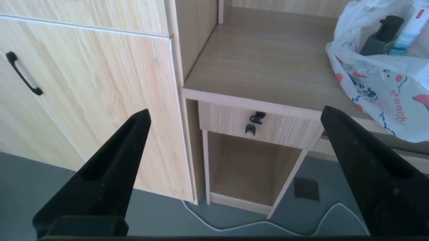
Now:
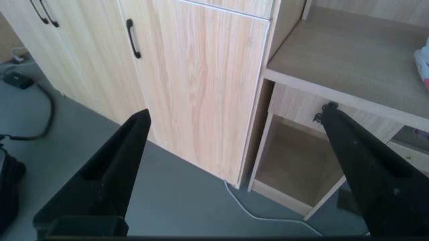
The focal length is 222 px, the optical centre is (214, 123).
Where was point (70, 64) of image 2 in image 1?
out of view
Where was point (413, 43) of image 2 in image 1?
[324, 36]
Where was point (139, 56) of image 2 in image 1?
[39, 92]
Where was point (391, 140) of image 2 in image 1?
[321, 137]
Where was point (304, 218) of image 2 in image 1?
[267, 217]
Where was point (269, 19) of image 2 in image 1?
[169, 37]
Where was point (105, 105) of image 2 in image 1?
[24, 148]
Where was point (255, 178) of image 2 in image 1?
[211, 191]
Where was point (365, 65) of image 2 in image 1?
[284, 66]
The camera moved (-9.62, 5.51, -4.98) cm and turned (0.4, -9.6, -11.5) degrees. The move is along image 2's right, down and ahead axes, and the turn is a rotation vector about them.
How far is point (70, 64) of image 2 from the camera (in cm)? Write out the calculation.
Match in image 1: out of view, so can't triangulate
Depth ≈ 98.3 cm
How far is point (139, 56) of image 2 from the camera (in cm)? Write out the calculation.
Match in image 1: (39, 92)
Lens distortion: small
Without the rotation = (39, 92) rotated by (-0.4, 9.6, 11.5) degrees = (101, 69)
Parallax in x = 101 − 139 = -38 px
Pixels from centre = 101 − 214 = -113 px
Depth = (focal length × move right − pixels from centre × move ahead) ÷ parallax = (222 × (-9.62) − (-113) × (-4.98)) ÷ (-38) = (-2135.64 − 562.74) ÷ (-38) = -2698.38 ÷ (-38) = 71.0 cm
